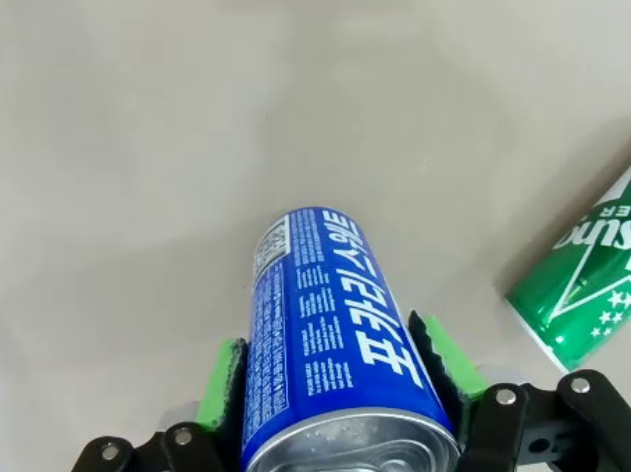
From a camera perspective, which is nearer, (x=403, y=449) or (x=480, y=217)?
(x=403, y=449)

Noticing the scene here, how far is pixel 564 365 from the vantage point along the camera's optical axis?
0.207 meters

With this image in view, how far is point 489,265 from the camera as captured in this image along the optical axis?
0.788ft

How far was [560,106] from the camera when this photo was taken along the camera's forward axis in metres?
0.214

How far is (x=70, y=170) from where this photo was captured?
0.678 feet

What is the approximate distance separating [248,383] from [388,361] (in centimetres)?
3.6

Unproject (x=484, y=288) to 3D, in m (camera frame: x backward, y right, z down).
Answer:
(-0.245, 0.085, 0.027)

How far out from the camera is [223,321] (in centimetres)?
23.9

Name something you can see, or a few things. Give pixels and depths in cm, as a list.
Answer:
- green can (624, 246): 19.5 cm
- blue can (332, 338): 11.9 cm

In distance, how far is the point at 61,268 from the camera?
0.224 m

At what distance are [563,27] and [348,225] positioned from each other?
13.8 centimetres

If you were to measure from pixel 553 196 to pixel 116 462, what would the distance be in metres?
0.220

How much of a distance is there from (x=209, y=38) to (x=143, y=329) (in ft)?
0.468

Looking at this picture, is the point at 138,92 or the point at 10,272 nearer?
the point at 138,92

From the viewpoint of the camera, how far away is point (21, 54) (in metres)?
0.186

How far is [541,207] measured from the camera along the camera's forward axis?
23.1 centimetres

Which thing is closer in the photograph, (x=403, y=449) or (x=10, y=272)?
(x=403, y=449)

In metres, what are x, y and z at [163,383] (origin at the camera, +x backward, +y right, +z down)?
(-0.251, -0.080, 0.079)
